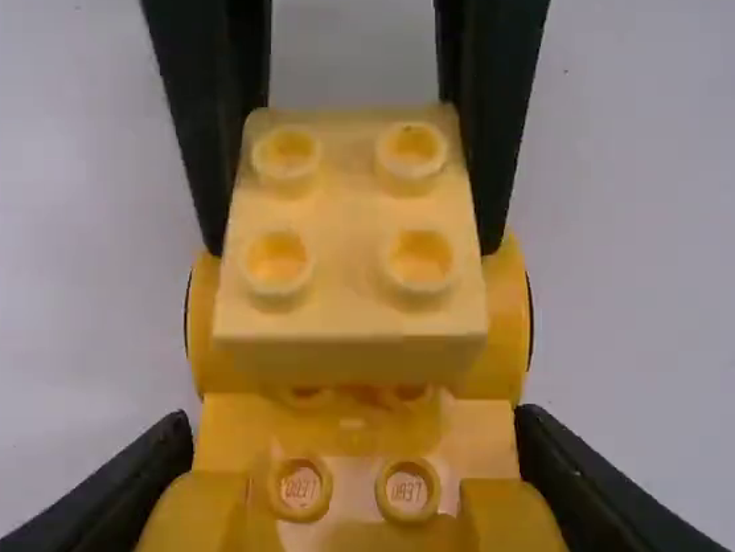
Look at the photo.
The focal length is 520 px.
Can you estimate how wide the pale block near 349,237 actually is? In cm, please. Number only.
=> 3.3
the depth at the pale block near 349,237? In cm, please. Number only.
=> 6.7
